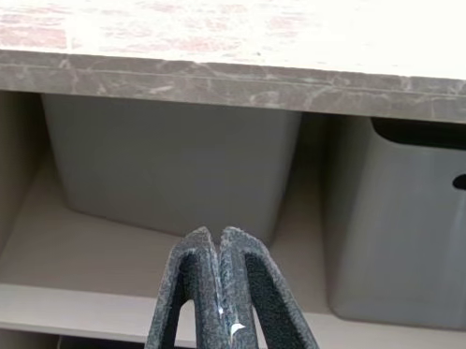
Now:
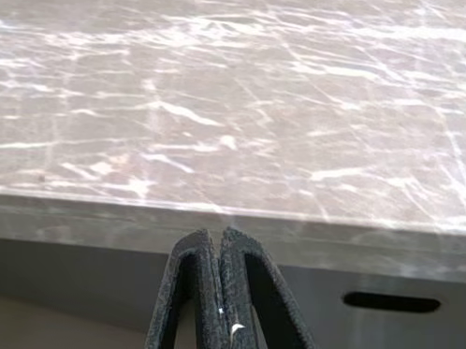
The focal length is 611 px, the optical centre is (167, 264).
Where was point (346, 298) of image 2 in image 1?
[455, 181]
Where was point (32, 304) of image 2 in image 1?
[139, 228]
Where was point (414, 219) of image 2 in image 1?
out of view
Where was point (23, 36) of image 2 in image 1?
out of view
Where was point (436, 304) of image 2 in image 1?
out of view
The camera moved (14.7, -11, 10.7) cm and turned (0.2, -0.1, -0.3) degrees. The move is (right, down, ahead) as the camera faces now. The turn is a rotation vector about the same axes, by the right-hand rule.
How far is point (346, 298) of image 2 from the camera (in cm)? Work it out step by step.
In image 1: (455, 181)
Lens distortion: small
Corrected for the turn = (455, 181) rotated by (-0.2, 0.1, 0.3) degrees = (457, 185)
Parallax in y = 185 - 298 = -113 px
Pixels from centre = 185 - 264 = -79 px
Depth = (focal length * move down - pixels from centre * move ahead) / parallax = (611 * (-11) - (-79) * 10.7) / (-113) = (-6721 - (-845.3)) / (-113) = -5875.7 / (-113) = 52.0 cm
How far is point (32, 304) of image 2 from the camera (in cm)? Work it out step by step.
In image 1: (139, 228)
Lens distortion: small
Corrected for the turn = (139, 228) rotated by (-0.2, 0.1, 0.3) degrees = (140, 230)
Parallax in x = 140 - 32 = 108 px
Pixels from centre = 140 - 167 = -27 px
Depth = (focal length * move right - pixels from centre * move ahead) / parallax = (611 * 14.7 - (-27) * 10.7) / 108 = (8981.7 - (-288.9)) / 108 = 9270.6 / 108 = 85.8 cm
